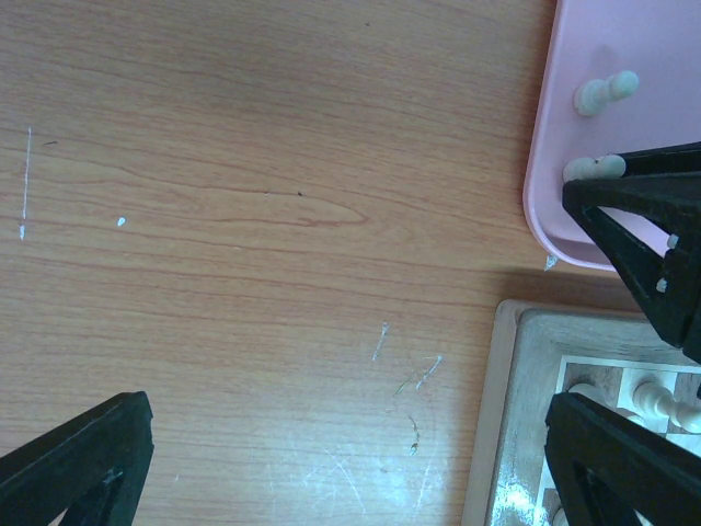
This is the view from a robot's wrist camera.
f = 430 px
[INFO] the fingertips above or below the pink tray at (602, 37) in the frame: below
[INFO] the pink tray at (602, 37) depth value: 206 mm
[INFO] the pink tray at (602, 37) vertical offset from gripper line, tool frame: 85 mm up
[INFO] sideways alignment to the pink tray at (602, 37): 123 mm right
